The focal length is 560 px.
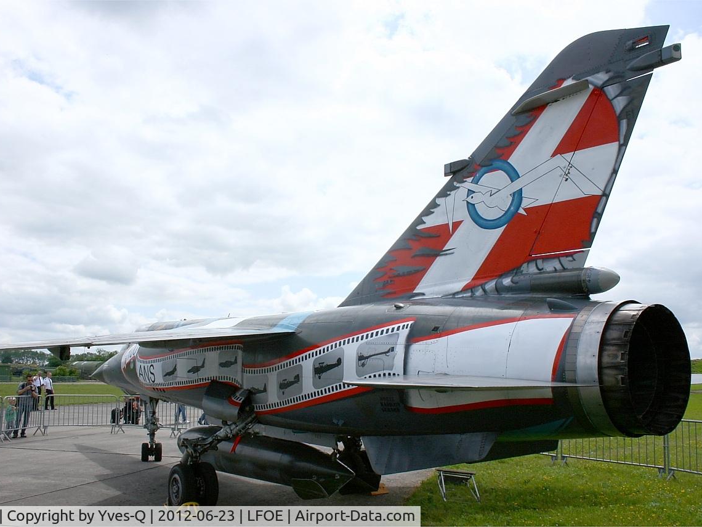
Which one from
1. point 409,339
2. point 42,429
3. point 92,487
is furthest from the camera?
point 42,429

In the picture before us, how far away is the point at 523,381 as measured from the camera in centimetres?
401

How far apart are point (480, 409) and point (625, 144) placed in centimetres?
260

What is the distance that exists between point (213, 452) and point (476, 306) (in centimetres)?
387

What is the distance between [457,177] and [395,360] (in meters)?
2.10

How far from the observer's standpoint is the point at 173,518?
634 cm

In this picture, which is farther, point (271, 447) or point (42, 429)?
point (42, 429)

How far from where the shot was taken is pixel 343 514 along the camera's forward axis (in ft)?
21.4

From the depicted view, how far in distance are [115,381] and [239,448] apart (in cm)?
443

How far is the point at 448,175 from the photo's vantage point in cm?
596

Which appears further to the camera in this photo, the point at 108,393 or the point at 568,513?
the point at 108,393

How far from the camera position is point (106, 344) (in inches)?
247

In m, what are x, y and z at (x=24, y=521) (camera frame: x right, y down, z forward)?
(-3.56, 2.82, 6.19)

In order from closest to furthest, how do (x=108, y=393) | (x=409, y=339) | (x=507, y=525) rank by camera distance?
1. (x=409, y=339)
2. (x=507, y=525)
3. (x=108, y=393)

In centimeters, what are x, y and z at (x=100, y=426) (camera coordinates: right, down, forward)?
(-712, 463, 1607)

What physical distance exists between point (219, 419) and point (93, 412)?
15.0m

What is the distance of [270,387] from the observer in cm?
629

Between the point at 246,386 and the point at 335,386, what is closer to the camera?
the point at 335,386

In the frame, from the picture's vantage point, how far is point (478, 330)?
4.55m

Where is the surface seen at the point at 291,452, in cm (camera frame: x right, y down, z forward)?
(-65, 207, 619)

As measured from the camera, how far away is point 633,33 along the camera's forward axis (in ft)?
16.1

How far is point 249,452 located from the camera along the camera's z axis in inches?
253

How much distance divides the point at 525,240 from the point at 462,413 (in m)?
1.71
